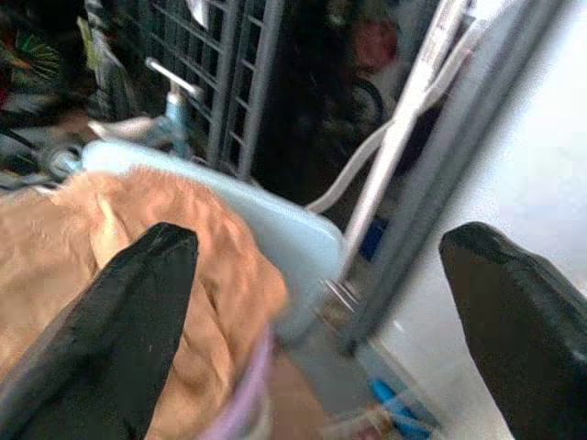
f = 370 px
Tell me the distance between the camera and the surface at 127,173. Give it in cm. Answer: around 39.3 cm
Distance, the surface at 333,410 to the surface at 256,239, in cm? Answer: around 64.0 cm
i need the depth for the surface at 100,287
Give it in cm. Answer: around 6.7 cm
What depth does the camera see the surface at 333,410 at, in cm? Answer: around 89.6 cm
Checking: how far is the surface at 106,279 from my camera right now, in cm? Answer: around 6.9 cm
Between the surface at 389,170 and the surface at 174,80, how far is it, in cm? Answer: around 76.4 cm
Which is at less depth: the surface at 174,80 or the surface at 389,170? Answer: the surface at 389,170
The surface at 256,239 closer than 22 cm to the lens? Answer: no
